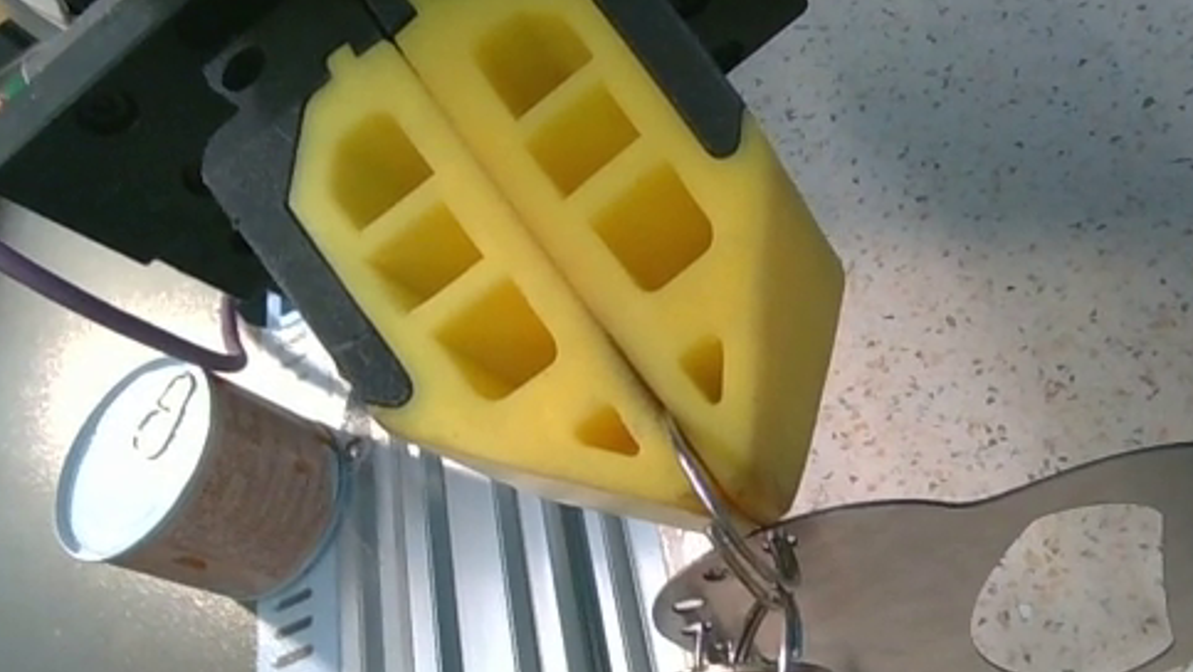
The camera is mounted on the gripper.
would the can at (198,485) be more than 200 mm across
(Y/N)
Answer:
N
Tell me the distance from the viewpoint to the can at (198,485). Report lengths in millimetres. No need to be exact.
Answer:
about 313 mm
